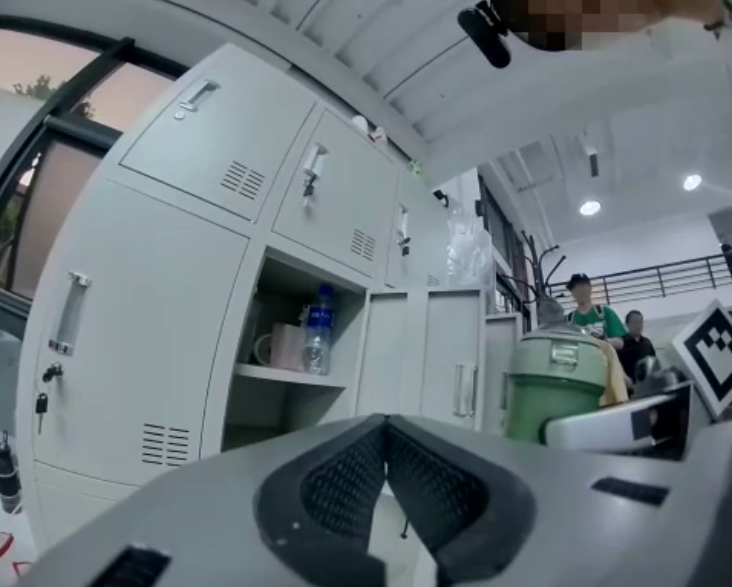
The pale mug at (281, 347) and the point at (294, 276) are 168 mm apart.
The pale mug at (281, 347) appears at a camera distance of 484 mm.
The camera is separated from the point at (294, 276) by 539 mm.
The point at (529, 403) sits 148 mm from the camera.
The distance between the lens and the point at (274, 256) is 415 mm.
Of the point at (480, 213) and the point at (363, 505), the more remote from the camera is the point at (480, 213).
